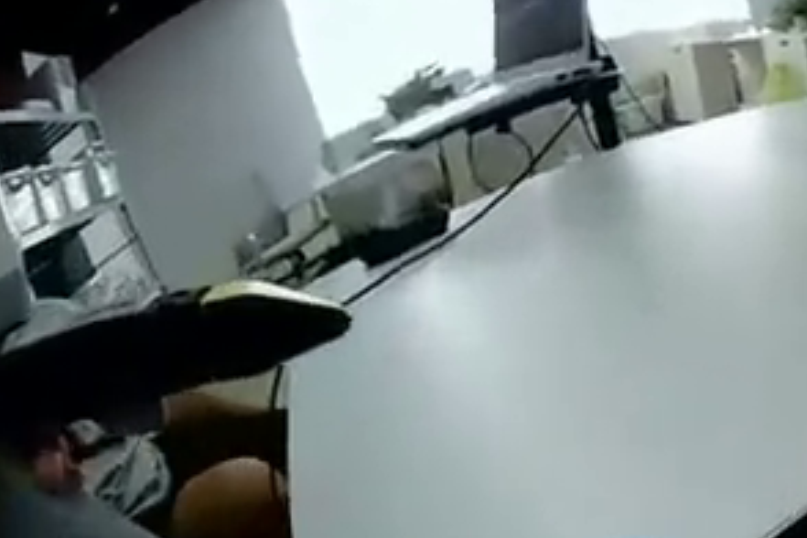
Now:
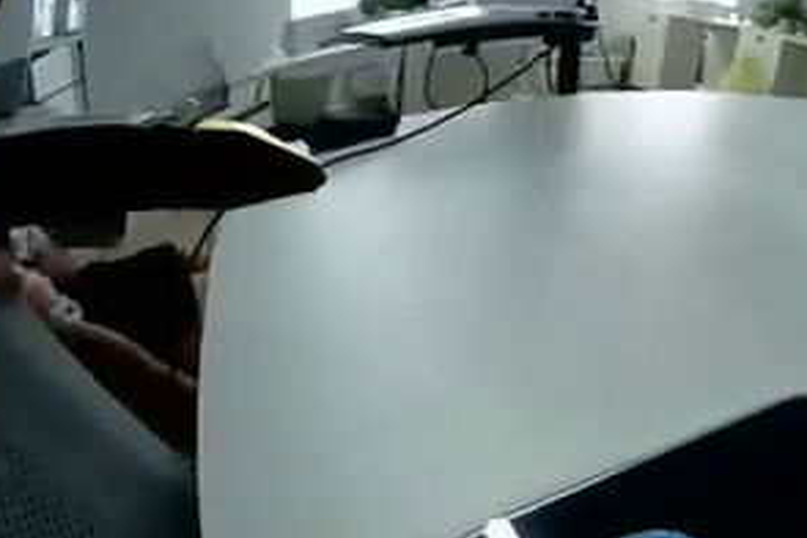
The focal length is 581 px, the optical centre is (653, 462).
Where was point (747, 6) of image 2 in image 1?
[761, 15]
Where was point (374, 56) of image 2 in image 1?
[412, 157]
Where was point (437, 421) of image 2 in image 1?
[535, 536]
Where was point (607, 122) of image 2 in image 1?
[658, 167]
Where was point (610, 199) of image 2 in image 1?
[676, 248]
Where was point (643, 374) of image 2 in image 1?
[745, 439]
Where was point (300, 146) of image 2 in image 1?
[358, 264]
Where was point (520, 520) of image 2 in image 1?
out of view
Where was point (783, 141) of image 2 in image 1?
out of view
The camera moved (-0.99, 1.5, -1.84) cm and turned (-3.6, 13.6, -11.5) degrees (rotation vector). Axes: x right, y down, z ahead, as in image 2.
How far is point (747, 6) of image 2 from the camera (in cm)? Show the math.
In image 1: (761, 15)
Lens distortion: too large to triangulate
Depth ≈ 372.7 cm
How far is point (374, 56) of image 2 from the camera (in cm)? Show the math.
In image 1: (412, 157)
Lens distortion: too large to triangulate
Depth ≈ 148.3 cm
